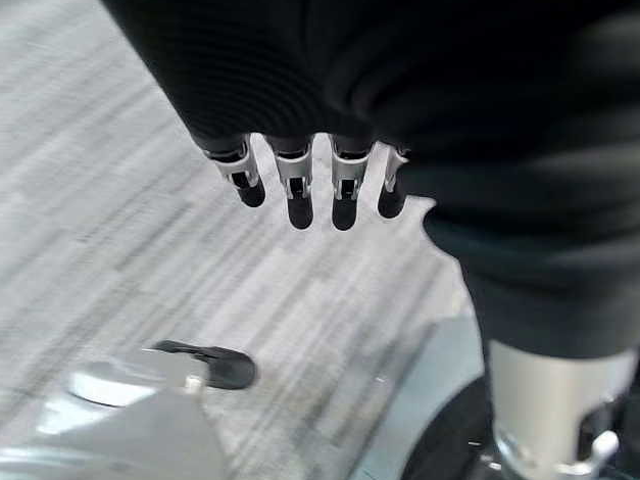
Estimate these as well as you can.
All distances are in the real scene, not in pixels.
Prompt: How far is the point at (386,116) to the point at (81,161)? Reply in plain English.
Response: The vector from the point at (386,116) to the point at (81,161) has a length of 0.635 m.

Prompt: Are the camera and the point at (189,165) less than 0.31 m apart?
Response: no

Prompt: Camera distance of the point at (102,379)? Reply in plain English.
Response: From the lens, the point at (102,379) is about 0.297 m away.

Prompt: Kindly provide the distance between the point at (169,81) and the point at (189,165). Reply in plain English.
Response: A string stretched from the point at (169,81) to the point at (189,165) would measure 0.562 m.

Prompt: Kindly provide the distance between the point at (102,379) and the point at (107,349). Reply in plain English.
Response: Going straight from the point at (102,379) to the point at (107,349) covers 0.243 m.

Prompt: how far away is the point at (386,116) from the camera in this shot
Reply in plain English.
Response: The z-distance from the camera to the point at (386,116) is 0.061 m.

